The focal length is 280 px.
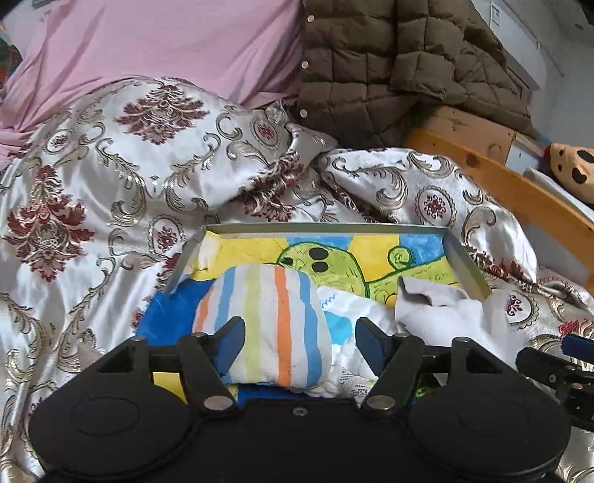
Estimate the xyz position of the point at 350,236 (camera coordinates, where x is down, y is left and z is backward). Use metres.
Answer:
(-0.027, -0.071, -0.385)

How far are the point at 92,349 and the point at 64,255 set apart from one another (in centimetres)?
21.7

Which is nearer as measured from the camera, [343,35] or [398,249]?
[398,249]

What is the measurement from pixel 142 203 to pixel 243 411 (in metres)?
0.38

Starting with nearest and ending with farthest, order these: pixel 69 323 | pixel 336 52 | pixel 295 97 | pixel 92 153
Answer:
pixel 69 323 < pixel 92 153 < pixel 336 52 < pixel 295 97

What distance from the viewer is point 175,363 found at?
0.272 ft

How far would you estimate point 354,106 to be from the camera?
54.3 centimetres

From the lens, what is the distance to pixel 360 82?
0.55 meters

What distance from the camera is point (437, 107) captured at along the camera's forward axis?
48.8 cm

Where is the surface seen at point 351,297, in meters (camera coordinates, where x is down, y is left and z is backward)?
(0.044, -0.053, -0.283)

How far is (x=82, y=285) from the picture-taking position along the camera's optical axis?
0.28 m

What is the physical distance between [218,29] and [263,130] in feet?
1.62

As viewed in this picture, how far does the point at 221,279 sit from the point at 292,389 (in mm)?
119

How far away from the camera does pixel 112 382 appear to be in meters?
0.06

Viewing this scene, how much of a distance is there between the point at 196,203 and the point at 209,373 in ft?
1.13

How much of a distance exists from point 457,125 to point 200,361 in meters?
0.59

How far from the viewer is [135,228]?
1.188 ft

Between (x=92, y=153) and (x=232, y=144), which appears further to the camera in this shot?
(x=232, y=144)

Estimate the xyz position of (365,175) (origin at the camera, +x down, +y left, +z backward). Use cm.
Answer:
(-14.5, -12.0, -48.5)

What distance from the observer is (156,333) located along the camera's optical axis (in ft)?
0.78

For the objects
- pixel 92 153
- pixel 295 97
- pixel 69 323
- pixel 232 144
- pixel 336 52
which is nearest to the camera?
pixel 69 323

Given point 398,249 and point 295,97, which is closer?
point 398,249

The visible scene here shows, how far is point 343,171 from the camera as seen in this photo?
0.52 metres
